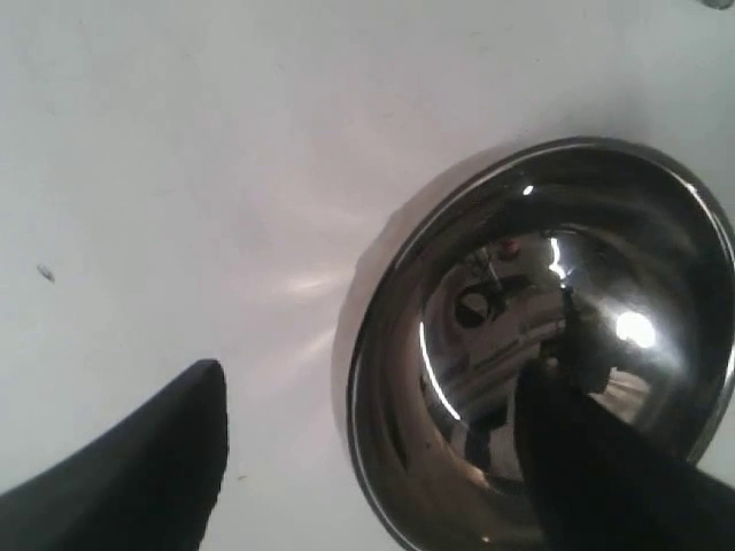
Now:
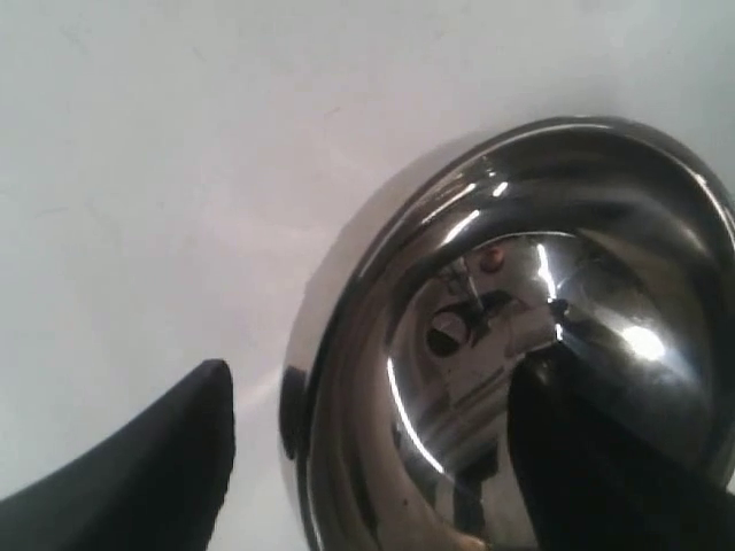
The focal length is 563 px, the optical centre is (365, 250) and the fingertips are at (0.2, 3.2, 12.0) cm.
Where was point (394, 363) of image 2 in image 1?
[424, 329]
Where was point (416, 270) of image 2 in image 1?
[446, 256]
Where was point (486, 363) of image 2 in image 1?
[503, 335]
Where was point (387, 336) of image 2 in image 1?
[419, 310]
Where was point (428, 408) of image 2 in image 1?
[451, 367]
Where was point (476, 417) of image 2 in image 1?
[490, 378]
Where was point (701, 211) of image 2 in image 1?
[693, 217]
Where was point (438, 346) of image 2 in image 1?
[462, 318]
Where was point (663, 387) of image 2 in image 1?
[654, 366]
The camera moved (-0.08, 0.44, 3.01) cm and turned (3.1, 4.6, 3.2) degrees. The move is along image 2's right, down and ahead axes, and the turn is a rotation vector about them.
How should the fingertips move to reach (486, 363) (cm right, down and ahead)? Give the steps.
Match in image 1: (503, 335)
Lens distortion: small
Corrected for the turn = (503, 335) rotated by (-3.1, -4.6, -3.2) degrees = (462, 358)
Shift in x = 462 - 486 = -24 px
Pixels from centre = 462 - 365 = 97 px
Depth = (focal length × move right - pixels from centre × move ahead) / shift = (563 × (-0.08) - 97 × 3.01) / (-24) = (-45.04 - 291.97) / (-24) = -337.01 / (-24) = 14.0 cm
Right of the camera = (x - centre x) × depth / focal length = (486 - 365) × 14.0 / 563 = 3.0 cm
Down from the camera = (y - centre y) × depth / focal length = (363 - 250) × 14.0 / 563 = 2.8 cm
Offset = (right, down, depth) - fingertips = (3.0, 2.8, 14.0) - (0.2, 3.2, 12.0) = (2.8, -0.4, 2.0) cm
Between the fingers? no
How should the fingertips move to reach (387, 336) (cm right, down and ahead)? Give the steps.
Match in image 1: (419, 310)
Lens distortion: small
Corrected for the turn = (419, 310) rotated by (-3.1, -4.6, -3.2) degrees = (378, 339)
Shift in x = 378 - 387 = -9 px, too small to triangulate
Estimated depth ≈ 12.1 cm
Right of the camera = (x - centre x) × depth / focal length = (387 - 365) × 12.1 / 563 = 0.5 cm
Down from the camera = (y - centre y) × depth / focal length = (336 - 250) × 12.1 / 563 = 1.8 cm
Offset = (right, down, depth) - fingertips = (0.5, 1.8, 12.1) - (0.2, 3.2, 12.0) = (0.3, -1.4, 0.1) cm
Between the fingers? maybe
